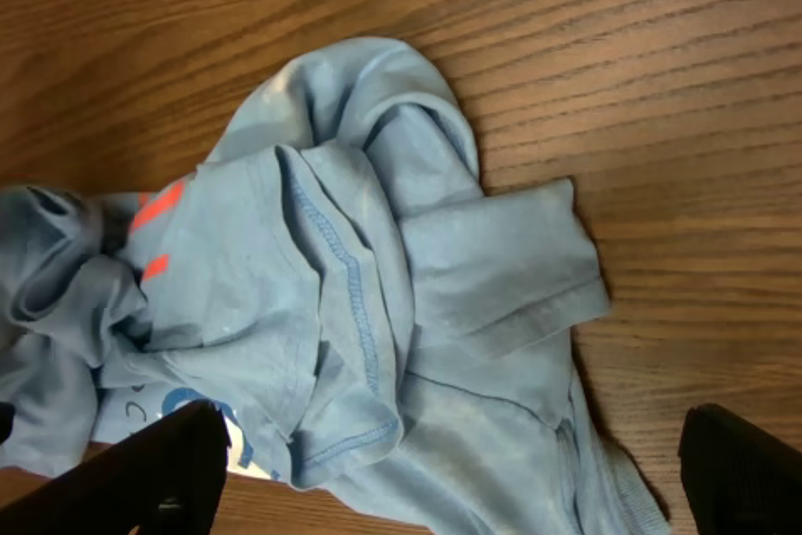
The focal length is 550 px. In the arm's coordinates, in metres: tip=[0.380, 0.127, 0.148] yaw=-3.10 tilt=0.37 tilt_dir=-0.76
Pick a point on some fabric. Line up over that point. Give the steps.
Fabric: at (332, 291)
Going straight down, the gripper lands at: (540, 260)
Error right in the picture ≈ -0.086 m
Error up in the picture ≈ -0.014 m
Picture right, in the arm's axes = (cos(yaw), sin(yaw)) = (cos(-3.10), sin(-3.10)) = (-0.999, -0.042)
Picture up, in the arm's axes = (-sin(yaw), cos(yaw)) = (0.042, -0.999)
Move = error right · picture right + error up · picture up = -0.086 · (-0.999, -0.042) + (-0.014) · (0.042, -0.999) = (0.085, 0.018) m
Goal = tip + move = (0.380, 0.127) + (0.085, 0.018) = (0.465, 0.145) m
Distance to move = √(0.085² + 0.018²) = 0.087 m
Lined up already (within 0.02 m)? 0.087 ≥ 0.02, so no
